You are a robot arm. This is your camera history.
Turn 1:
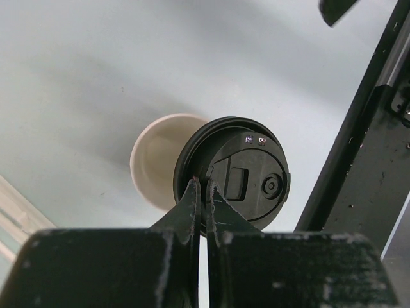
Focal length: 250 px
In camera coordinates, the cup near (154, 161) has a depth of 0.29 m.
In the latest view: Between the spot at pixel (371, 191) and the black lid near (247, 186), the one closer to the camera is the black lid near (247, 186).
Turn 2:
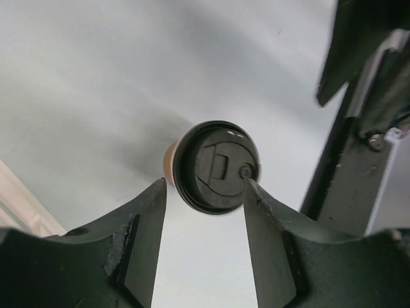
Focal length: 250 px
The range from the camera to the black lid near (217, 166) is 0.22 m.
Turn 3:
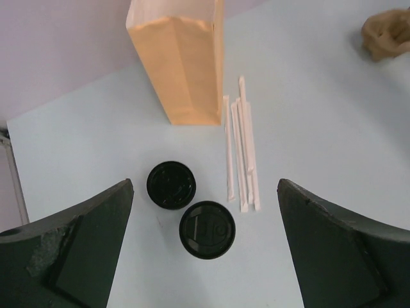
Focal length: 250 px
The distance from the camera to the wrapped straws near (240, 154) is 0.52 m.
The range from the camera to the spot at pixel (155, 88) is 0.43 m.
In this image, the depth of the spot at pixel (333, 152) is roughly 0.51 m.
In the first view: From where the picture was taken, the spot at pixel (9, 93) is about 0.26 m away.
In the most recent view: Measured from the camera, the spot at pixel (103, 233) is 0.11 m away.
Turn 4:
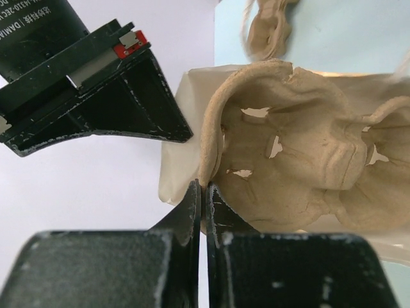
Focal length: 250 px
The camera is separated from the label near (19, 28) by 0.13 m.
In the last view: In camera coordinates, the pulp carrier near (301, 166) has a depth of 0.17 m.
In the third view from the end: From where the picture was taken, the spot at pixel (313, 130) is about 0.41 m away.
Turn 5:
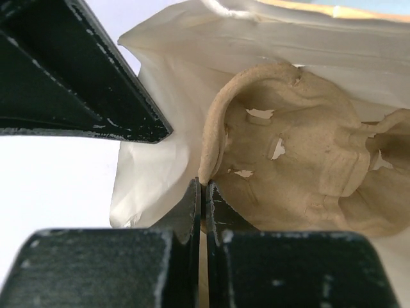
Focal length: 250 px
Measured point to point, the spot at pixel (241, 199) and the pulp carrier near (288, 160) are 0.04 m apart.
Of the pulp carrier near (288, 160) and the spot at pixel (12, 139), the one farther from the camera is the spot at pixel (12, 139).
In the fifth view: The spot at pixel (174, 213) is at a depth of 0.09 m.
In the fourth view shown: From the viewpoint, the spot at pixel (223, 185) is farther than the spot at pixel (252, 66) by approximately 0.04 m.
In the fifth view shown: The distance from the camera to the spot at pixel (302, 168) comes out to 0.17 m.
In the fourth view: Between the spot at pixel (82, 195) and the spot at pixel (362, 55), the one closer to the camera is the spot at pixel (362, 55).
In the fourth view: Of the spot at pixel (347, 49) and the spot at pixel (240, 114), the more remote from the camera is the spot at pixel (347, 49).
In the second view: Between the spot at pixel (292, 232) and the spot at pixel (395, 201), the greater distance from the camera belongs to the spot at pixel (395, 201).
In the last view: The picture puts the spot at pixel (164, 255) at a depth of 0.03 m.
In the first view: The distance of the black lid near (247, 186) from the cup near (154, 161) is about 0.15 m.
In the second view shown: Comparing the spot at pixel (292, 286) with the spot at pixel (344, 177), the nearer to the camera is the spot at pixel (292, 286).
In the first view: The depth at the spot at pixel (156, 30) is 0.29 m.
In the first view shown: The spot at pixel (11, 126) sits 0.26 m from the camera.
